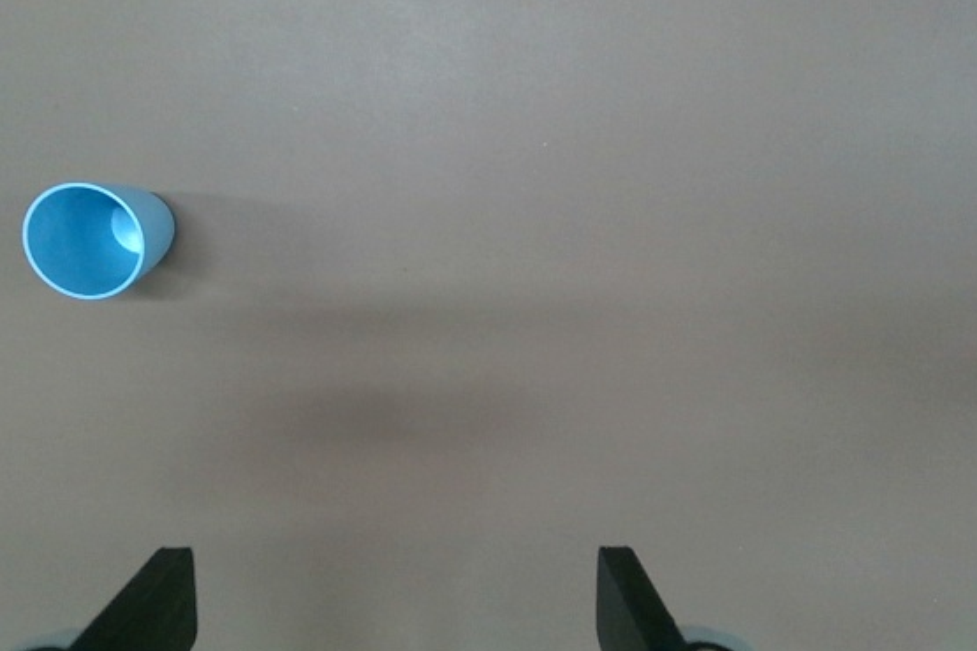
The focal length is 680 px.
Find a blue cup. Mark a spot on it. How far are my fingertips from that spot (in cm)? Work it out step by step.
Where the fingertips would meet: pixel (399, 561), depth ≈ 16.4 cm
Blue cup: pixel (94, 241), depth ≈ 52.3 cm
Forward = object depth − fingertip depth = 52.3 − 16.4 = 35.9 cm
Right of the fingertips ≈ -25.8 cm
Down from the fingertips ≈ -10.9 cm
Straight-line distance = √(forward² + right² + down²) = √(35.9² + (-25.8)² + (-10.9)²) = 45.5 cm
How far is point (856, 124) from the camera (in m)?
0.565
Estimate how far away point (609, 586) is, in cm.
13.8
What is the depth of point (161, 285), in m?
0.566
